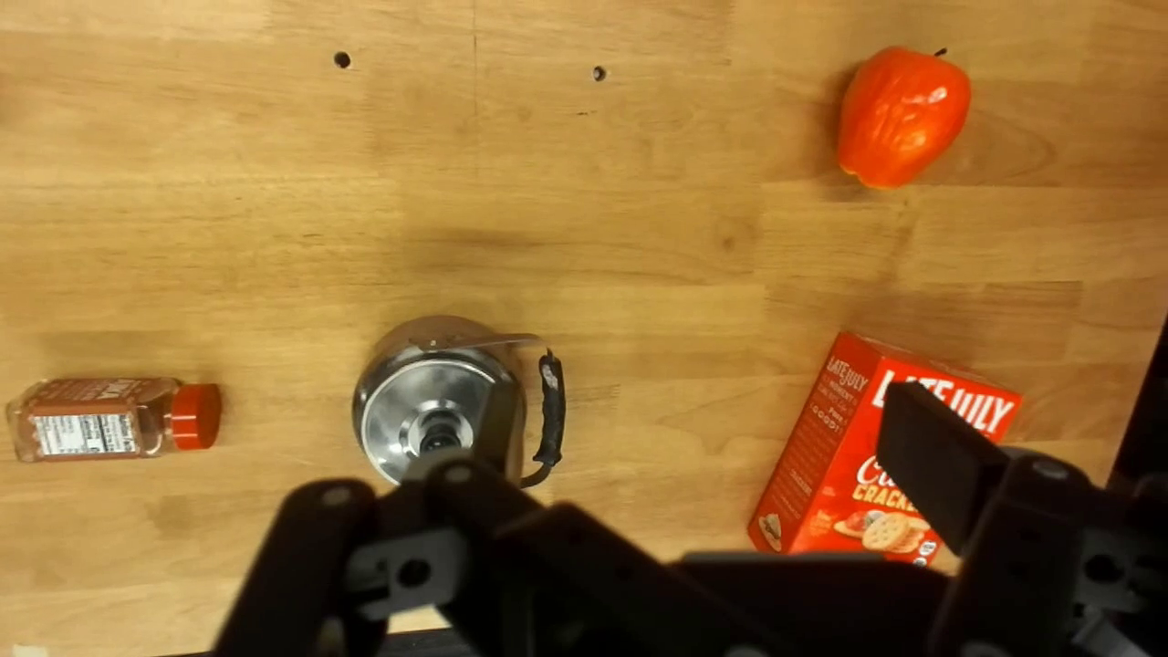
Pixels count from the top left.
[request] Determine the vector, in mm, from the camera's origin to the round silver metal lid, with components along x right, y down, z forward.
[reply] (-99, 45, 401)
